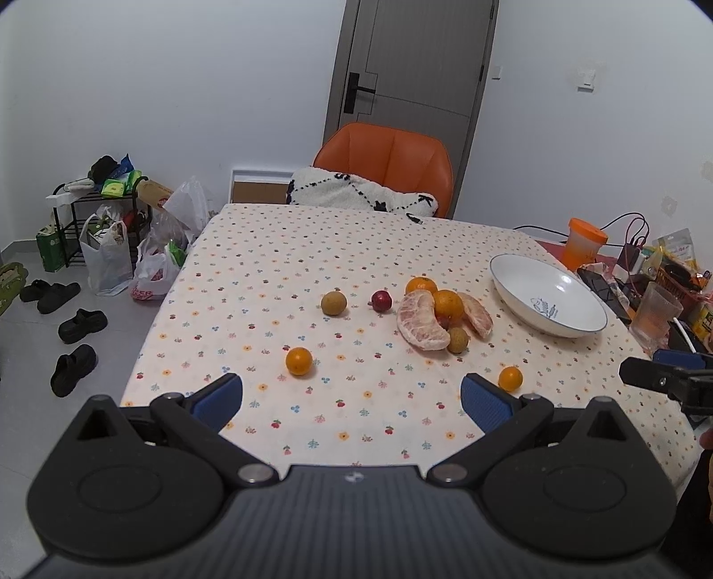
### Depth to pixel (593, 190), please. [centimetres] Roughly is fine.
Estimated at 98 centimetres.

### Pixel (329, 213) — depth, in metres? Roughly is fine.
About 0.64 metres.

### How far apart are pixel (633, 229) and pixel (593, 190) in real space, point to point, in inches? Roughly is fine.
Around 10 inches.

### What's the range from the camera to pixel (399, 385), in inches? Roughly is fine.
12 inches or so.

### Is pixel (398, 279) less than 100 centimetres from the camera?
yes

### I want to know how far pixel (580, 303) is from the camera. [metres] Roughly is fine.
0.45 metres or so.

